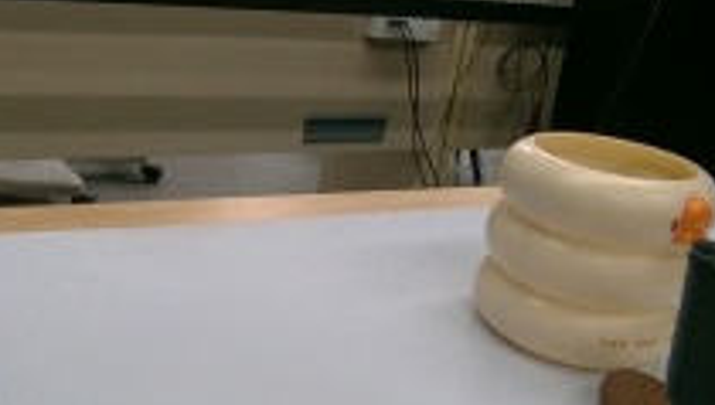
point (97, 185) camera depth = 211.3 cm
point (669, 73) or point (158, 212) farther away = Point (669, 73)
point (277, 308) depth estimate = 39.5 cm
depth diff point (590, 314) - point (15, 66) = -98.1 cm
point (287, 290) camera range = 41.4 cm
